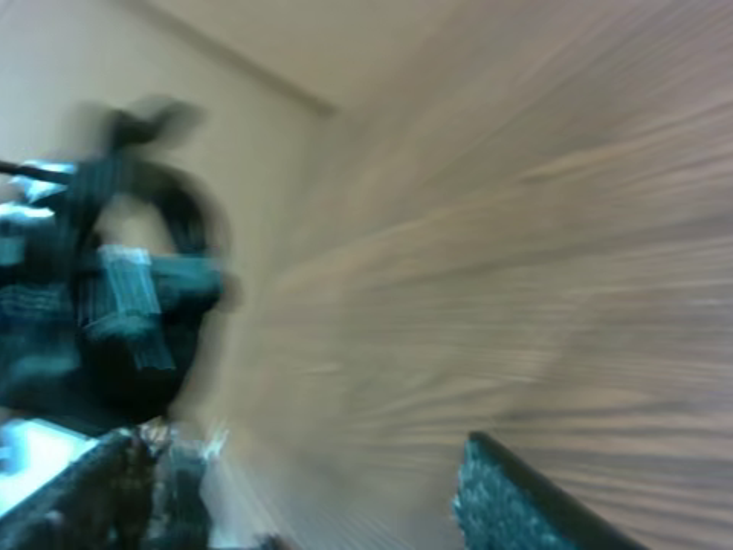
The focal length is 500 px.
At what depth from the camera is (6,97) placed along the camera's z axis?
844mm

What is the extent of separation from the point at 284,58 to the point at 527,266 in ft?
2.701

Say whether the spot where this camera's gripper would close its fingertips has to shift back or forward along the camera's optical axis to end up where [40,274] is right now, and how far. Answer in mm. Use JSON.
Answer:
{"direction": "forward", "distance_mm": 106}

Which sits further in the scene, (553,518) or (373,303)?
(373,303)

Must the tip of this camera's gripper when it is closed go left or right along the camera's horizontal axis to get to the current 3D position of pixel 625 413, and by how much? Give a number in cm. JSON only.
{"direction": "right", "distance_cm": 13.5}

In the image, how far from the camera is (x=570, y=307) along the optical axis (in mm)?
308

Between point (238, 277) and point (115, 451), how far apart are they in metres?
0.938

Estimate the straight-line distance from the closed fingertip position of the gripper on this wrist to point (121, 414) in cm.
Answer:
15.2

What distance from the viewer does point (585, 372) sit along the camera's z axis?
282 mm

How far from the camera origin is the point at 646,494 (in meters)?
0.232

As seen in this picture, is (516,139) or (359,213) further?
(359,213)

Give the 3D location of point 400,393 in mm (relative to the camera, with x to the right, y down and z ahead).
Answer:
(29, 102, 433)

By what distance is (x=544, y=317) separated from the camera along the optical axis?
323 mm

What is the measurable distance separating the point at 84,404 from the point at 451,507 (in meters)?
0.240

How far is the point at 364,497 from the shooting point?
16.72 inches

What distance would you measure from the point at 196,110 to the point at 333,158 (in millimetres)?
326

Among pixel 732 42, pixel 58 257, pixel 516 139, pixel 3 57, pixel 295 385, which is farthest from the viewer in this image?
pixel 3 57

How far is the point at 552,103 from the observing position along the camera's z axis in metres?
0.397

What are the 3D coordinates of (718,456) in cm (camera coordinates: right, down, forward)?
(14.1, 7.3, 21.5)

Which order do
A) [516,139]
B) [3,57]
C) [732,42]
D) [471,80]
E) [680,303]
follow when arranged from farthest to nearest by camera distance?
[3,57] > [471,80] > [516,139] > [732,42] > [680,303]

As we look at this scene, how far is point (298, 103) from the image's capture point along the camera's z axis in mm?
1103

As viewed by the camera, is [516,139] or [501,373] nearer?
[501,373]

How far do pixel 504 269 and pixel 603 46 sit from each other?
0.563 ft

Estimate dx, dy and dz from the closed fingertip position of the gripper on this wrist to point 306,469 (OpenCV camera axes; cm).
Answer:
(-5.7, 18.1, 45.1)

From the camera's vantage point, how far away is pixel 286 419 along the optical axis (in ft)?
2.152

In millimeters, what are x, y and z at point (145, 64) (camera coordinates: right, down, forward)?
(-450, -430, 965)

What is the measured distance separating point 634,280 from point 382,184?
41.5 cm
